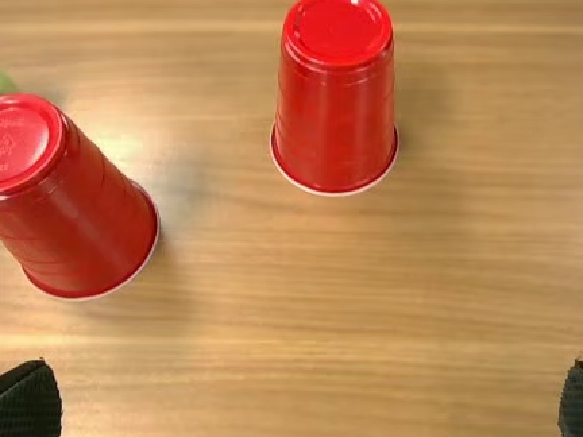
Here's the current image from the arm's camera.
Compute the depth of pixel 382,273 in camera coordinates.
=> The camera is 0.35 m from pixel 382,273.
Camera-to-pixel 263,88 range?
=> The camera is 0.42 m from pixel 263,88.
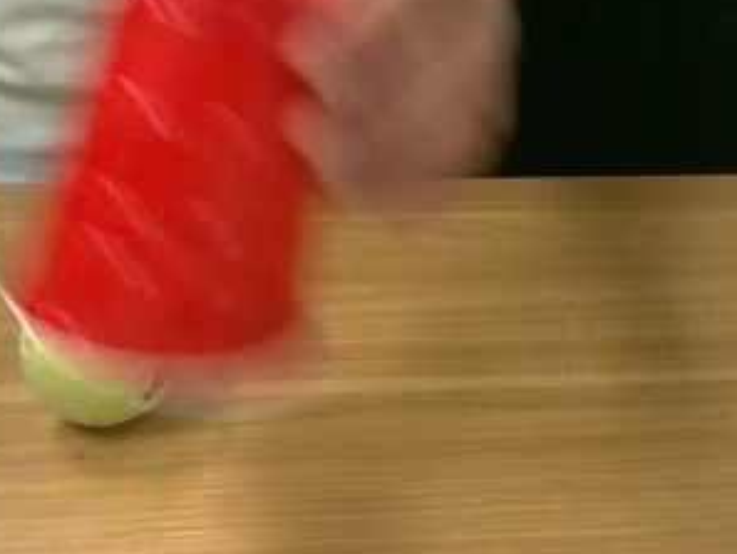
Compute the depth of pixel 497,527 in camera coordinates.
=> The camera is 0.36 m from pixel 497,527.
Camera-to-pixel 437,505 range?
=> The camera is 0.37 m from pixel 437,505.
